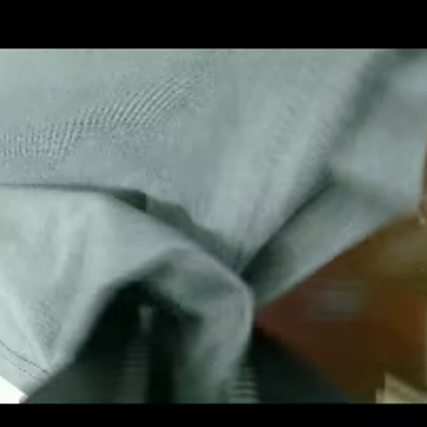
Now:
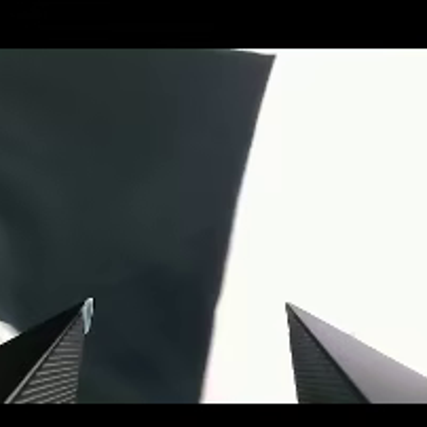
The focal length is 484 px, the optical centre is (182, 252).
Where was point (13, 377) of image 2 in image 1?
on the gripper
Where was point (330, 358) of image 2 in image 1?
on the gripper
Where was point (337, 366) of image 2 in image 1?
on the gripper
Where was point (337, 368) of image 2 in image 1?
on the gripper
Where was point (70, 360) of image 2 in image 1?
on the gripper
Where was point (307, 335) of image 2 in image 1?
on the gripper
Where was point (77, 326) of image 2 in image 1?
on the gripper
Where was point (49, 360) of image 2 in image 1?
on the gripper
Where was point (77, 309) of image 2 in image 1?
on the gripper
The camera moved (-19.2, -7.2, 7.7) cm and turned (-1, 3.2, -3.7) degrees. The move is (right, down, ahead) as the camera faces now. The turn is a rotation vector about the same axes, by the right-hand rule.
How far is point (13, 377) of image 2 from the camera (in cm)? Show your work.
Match in image 1: it moves with the camera, so can't triangulate
Depth by eye ≈ 11.0 cm
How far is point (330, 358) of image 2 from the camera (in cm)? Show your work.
Match in image 1: it moves with the camera, so can't triangulate
Depth by eye ≈ 12.8 cm
